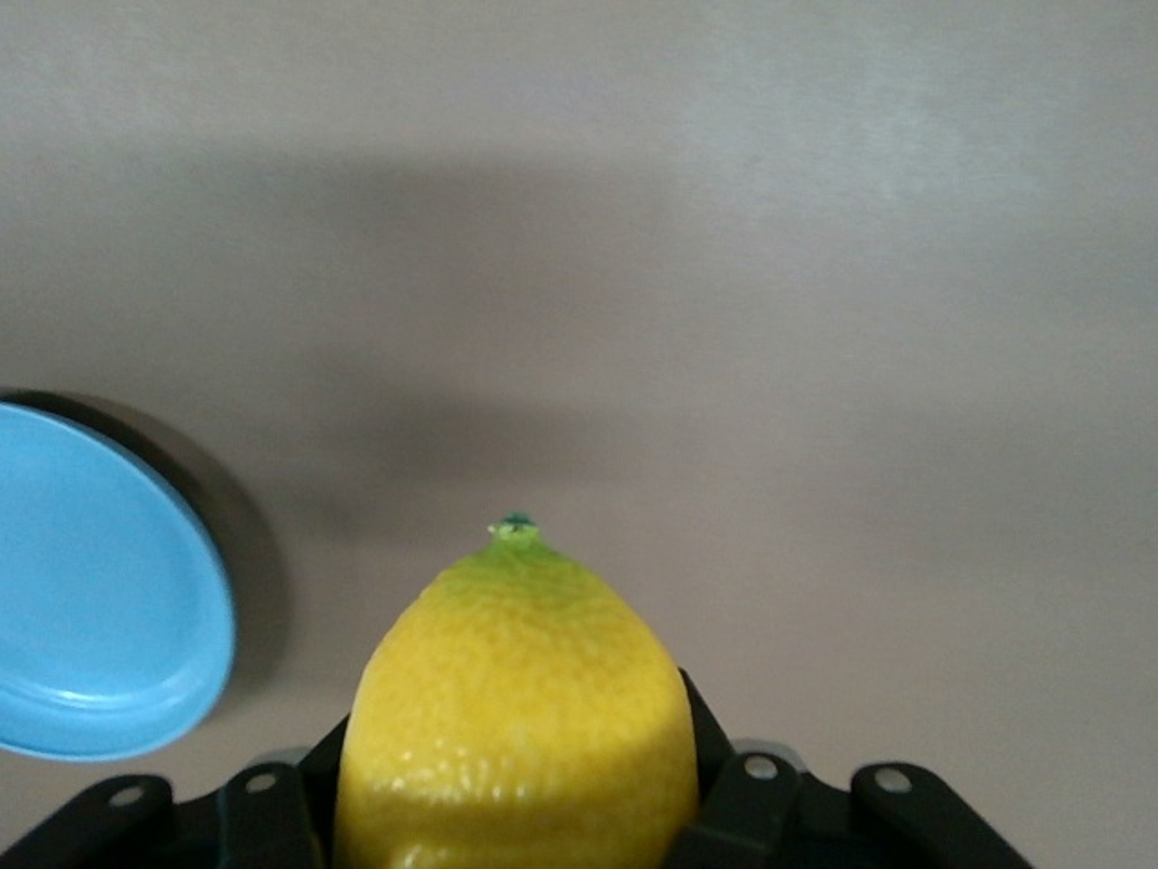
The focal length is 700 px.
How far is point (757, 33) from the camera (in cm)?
25.4
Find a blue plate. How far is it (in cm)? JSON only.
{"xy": [114, 583], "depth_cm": 34.0}
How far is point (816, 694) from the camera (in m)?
0.355
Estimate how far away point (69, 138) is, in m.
0.277
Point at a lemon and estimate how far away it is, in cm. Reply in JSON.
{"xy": [520, 737], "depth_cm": 10.0}
